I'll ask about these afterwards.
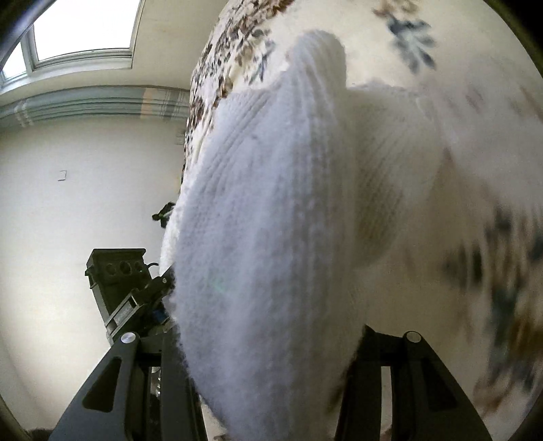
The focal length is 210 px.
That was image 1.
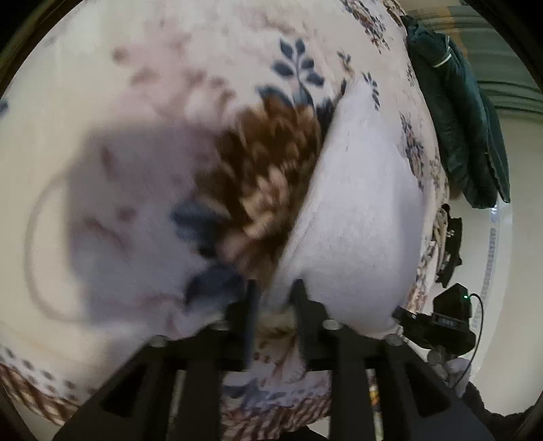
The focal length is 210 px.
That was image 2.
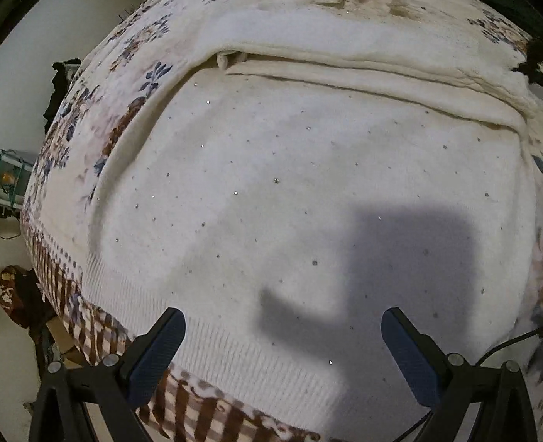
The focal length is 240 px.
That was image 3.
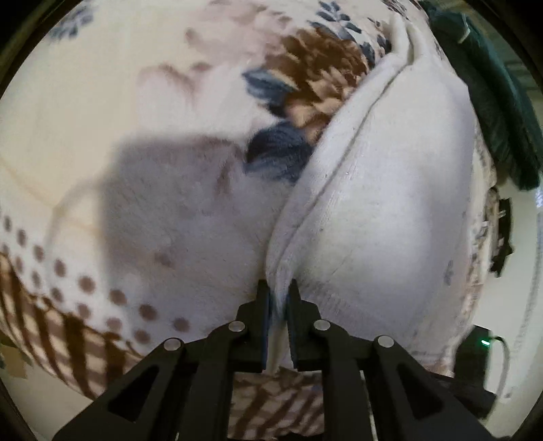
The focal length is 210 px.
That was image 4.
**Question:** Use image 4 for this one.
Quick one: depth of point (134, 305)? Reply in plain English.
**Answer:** The image puts point (134, 305) at a depth of 0.09 m.

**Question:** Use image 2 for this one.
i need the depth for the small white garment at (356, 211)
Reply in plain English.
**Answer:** The image puts the small white garment at (356, 211) at a depth of 0.15 m.

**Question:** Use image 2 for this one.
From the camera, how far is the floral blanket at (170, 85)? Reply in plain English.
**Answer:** From the look of it, the floral blanket at (170, 85) is 0.08 m from the camera.

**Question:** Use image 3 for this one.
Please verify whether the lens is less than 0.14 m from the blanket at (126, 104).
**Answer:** no

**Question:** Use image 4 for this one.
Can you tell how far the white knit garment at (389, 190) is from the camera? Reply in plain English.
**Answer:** The estimated depth of the white knit garment at (389, 190) from the camera is 0.16 m.

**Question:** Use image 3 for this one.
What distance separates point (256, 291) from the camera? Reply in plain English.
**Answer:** Looking through the camera, point (256, 291) is about 0.17 m away.

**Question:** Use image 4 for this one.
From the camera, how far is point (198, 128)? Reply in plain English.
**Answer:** From the look of it, point (198, 128) is 0.09 m from the camera.

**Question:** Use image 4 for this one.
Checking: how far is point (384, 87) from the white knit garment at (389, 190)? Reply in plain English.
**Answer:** The estimated distance from the white knit garment at (389, 190) to point (384, 87) is 0.10 m.

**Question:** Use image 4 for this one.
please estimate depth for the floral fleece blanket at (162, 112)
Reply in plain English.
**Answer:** In camera coordinates, the floral fleece blanket at (162, 112) has a depth of 0.08 m.

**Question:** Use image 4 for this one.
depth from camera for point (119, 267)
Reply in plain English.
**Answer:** Point (119, 267) sits 0.08 m from the camera.

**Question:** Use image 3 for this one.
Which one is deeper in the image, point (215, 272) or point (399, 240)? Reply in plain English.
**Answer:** Between point (399, 240) and point (215, 272), the one lying at greater depth is point (215, 272).

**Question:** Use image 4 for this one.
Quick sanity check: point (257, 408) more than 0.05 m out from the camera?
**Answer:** yes

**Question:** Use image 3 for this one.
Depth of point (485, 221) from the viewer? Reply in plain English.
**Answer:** Measured from the camera, point (485, 221) is 0.13 m away.

